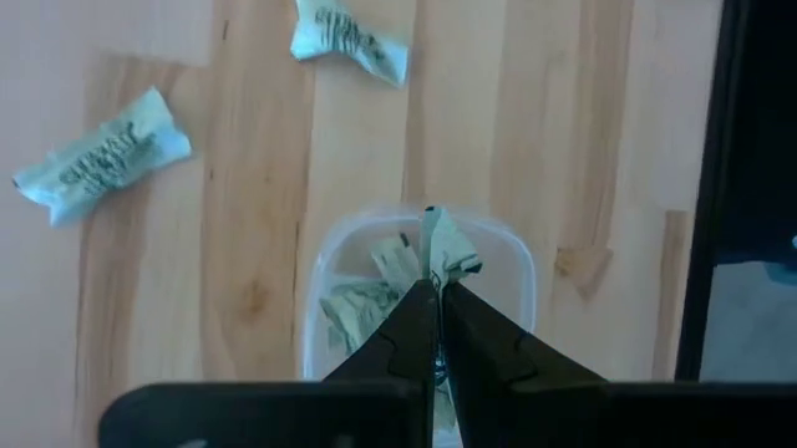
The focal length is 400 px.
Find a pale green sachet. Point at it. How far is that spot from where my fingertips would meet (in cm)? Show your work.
Where the fingertips would meet: pixel (439, 298), depth ≈ 11.0 cm
Pale green sachet: pixel (137, 143), depth ≈ 15.8 cm
Ahead = object depth − fingertip depth = 15.8 − 11.0 = 4.8 cm
Right of the fingertips ≈ -11.5 cm
Down from the fingertips ≈ -5.2 cm
Straight-line distance = √(ahead² + right² + down²) = √(4.8² + (-11.5)² + (-5.2)²) = 13.5 cm
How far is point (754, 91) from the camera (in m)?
0.25
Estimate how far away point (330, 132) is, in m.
0.18
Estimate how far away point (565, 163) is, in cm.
21.6
